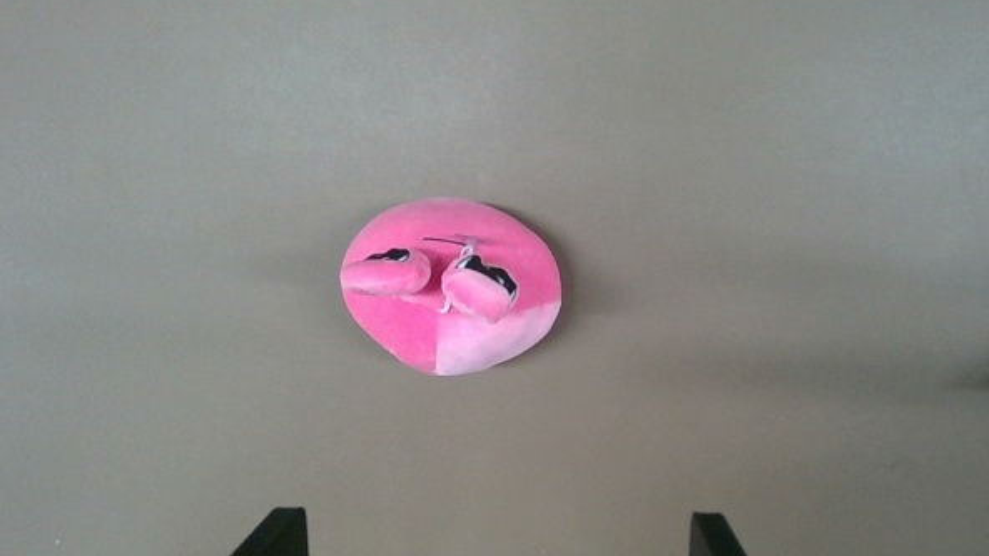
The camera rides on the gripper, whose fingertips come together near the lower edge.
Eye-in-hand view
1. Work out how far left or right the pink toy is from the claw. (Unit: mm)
52 left
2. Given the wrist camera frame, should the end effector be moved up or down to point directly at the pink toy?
up
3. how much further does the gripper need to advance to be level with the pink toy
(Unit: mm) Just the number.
283
